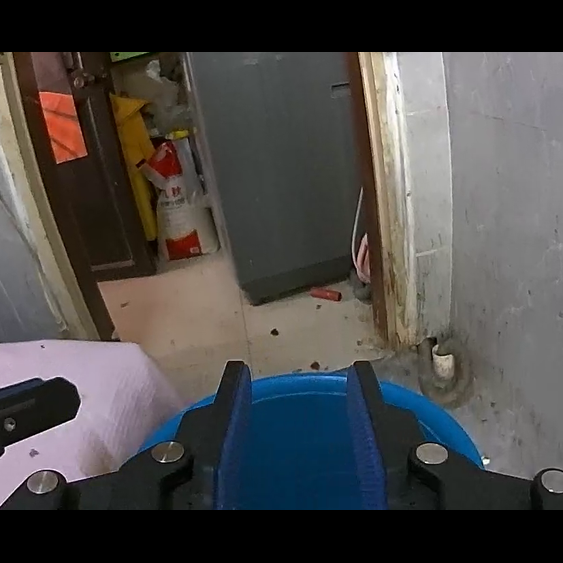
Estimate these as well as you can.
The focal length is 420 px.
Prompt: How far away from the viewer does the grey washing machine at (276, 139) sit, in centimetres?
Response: 108.1

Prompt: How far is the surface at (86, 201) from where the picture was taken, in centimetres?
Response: 147.1

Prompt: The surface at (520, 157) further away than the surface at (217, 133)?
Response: no

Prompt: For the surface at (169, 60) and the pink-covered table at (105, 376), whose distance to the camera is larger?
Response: surface at (169, 60)

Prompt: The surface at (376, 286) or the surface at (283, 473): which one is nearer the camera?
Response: surface at (283, 473)

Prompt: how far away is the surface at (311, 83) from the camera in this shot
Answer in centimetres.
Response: 103.0

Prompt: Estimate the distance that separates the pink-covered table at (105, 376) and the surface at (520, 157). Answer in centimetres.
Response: 62.5

